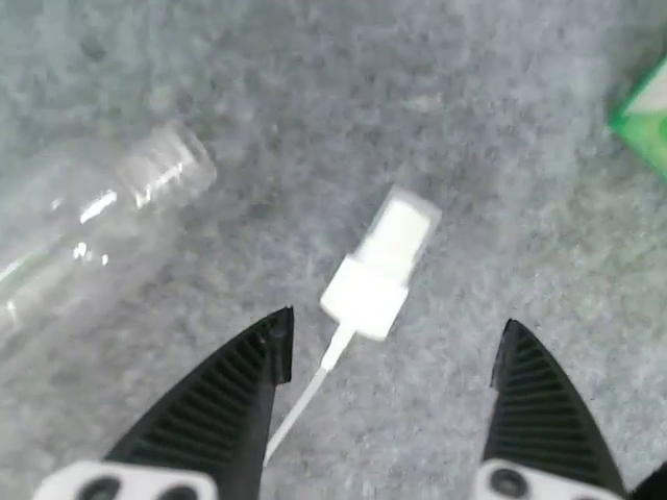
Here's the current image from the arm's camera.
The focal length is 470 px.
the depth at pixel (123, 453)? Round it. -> 0.08 m.
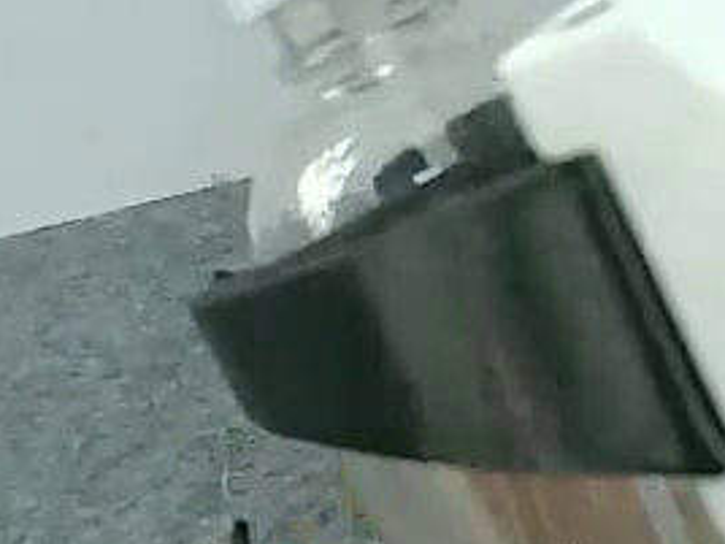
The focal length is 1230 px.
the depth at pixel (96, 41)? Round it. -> 0.43 m.
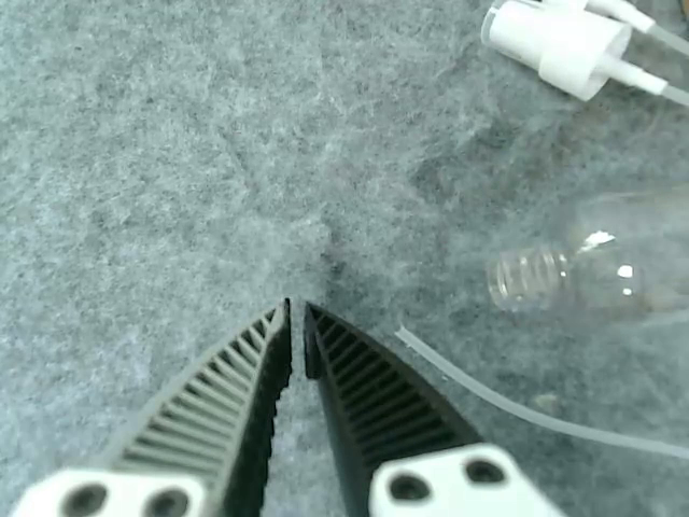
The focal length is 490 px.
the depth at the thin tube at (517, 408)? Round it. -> 0.17 m.
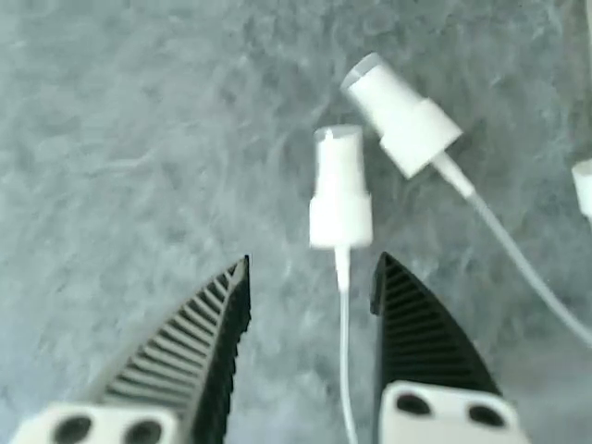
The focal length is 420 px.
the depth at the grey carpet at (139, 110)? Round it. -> 0.15 m.
